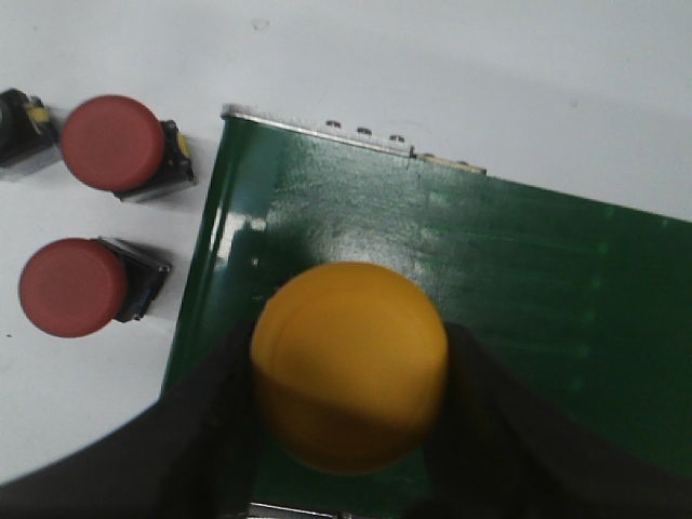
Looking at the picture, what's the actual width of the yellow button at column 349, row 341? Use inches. 1.5
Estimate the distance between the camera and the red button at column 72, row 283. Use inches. 8.2
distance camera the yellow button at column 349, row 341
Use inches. 4.1
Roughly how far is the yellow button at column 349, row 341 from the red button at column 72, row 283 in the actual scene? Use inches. 5.8
